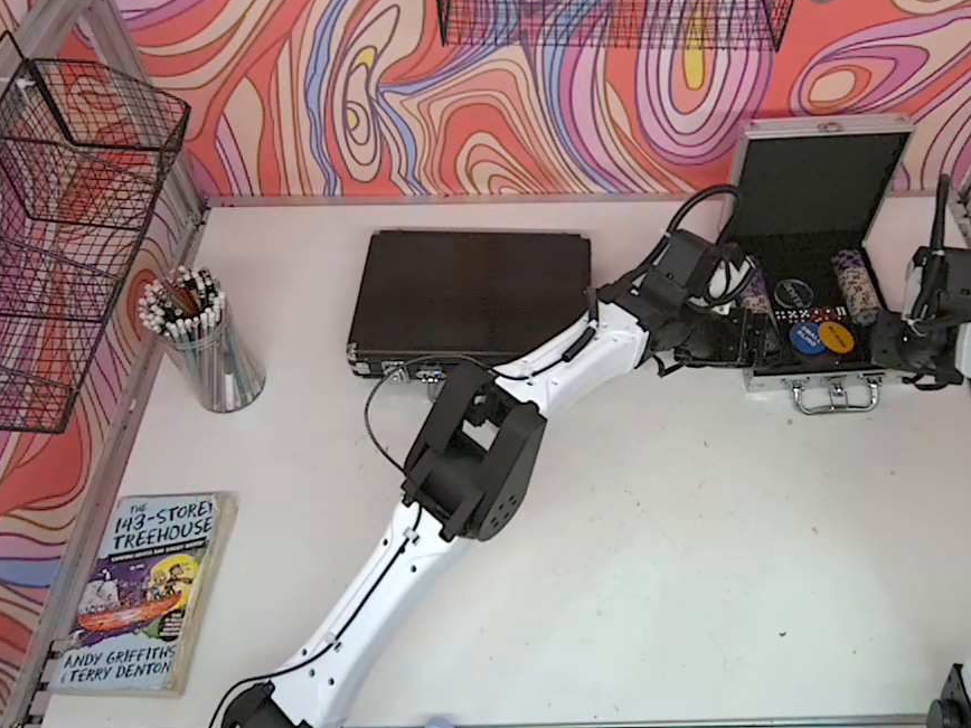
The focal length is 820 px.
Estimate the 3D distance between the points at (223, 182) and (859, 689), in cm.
105.9
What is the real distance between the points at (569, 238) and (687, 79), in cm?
27.2
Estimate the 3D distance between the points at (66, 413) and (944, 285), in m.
0.826
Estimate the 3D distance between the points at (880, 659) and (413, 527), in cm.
51.7
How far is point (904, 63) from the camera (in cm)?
109.8
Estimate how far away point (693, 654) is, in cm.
82.6
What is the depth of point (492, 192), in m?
1.259
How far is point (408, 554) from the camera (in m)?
0.668
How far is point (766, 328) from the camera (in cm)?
93.2
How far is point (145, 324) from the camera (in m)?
0.863
